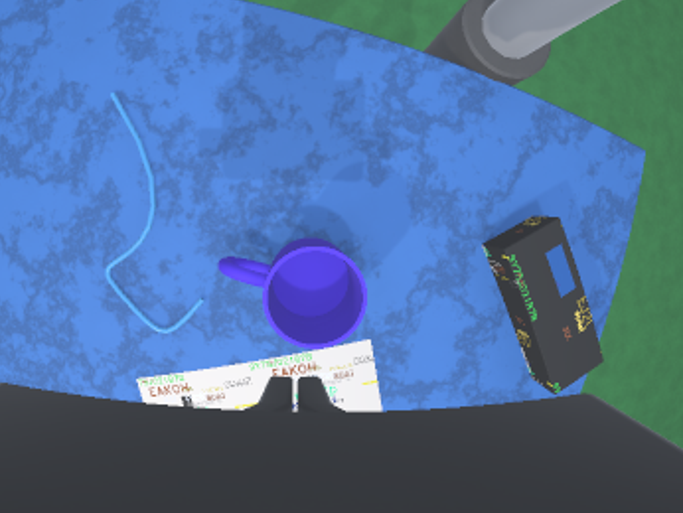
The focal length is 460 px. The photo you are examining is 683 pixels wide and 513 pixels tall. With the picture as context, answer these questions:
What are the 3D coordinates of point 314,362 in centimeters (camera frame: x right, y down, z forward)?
(-2.2, 9.0, 38.4)

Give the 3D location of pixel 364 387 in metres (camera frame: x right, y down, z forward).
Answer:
(0.021, 0.115, 0.392)

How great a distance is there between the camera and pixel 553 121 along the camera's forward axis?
0.385m

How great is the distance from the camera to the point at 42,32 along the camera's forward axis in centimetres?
32.5

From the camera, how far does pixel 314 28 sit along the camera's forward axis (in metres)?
0.354

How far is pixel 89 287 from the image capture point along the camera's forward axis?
35.7 cm

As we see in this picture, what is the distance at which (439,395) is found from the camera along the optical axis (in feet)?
1.315

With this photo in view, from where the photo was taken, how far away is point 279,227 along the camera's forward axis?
0.369 m

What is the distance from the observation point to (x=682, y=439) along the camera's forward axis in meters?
1.382

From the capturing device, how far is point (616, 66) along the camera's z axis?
1185mm
